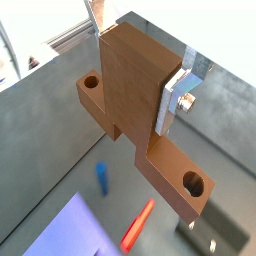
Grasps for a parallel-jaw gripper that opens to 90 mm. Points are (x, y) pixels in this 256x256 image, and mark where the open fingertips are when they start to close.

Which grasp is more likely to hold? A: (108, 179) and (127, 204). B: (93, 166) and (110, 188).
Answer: B

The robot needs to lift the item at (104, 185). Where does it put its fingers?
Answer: [[93, 180], [111, 173]]

